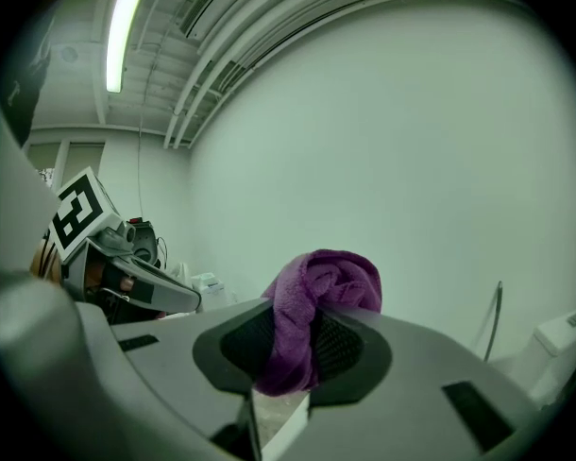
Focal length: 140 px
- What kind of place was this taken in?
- It is an indoor room with plain pale walls and exposed pipes along the ceiling.
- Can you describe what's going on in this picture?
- A gripper with dark pads is holding a bunched purple cloth in front of a large pale wall. On the left there is a white cube with a black-and-white square marker, along with some dark and grey equipment. A bright strip light and white pipes run along the ceiling.
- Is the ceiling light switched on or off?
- The long ceiling light is switched on.
- What depth would a depth sensor at the camera report for the point at (x=174, y=304)? Answer in a sentence.
- The distance between the camera and the point at (x=174, y=304) comes out to 11.4 cm.
